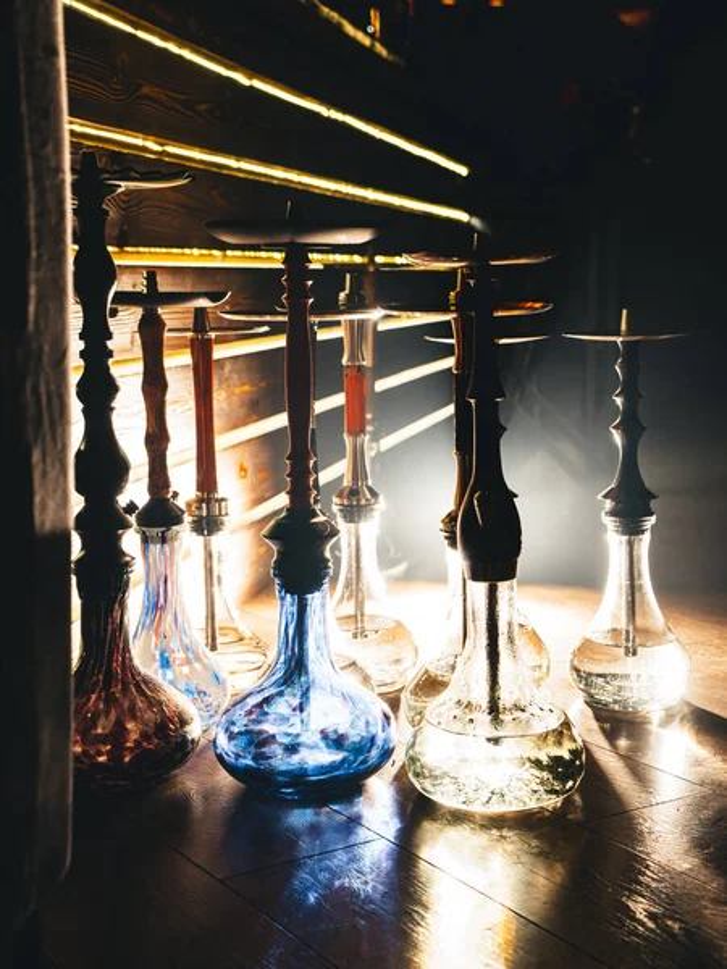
Can u tell how long the round glass vase at (121,698) is
Use metres.
Answer: ~0.26 m
Tell me how far it is between the round glass vase at (121,698) and the hookah at (102,569). Use metres.
Answer: ~0.15 m
So how long's the hookah at (102,569) (metres)?
Answer: ~0.68 m
